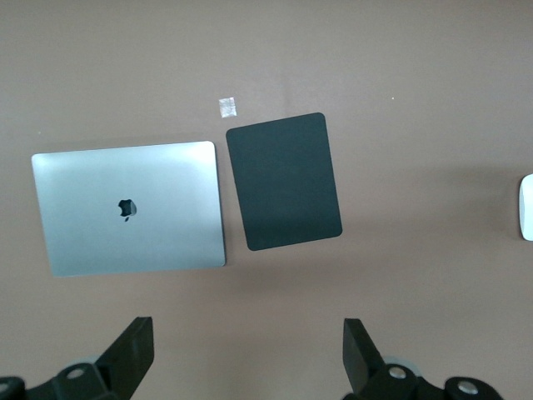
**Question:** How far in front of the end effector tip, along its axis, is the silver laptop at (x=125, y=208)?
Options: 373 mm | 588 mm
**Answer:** 373 mm

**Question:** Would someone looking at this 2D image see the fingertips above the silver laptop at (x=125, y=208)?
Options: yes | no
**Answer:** no

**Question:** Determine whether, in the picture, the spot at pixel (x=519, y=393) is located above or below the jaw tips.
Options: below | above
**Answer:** below

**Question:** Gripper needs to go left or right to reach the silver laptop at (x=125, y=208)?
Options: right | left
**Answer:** left

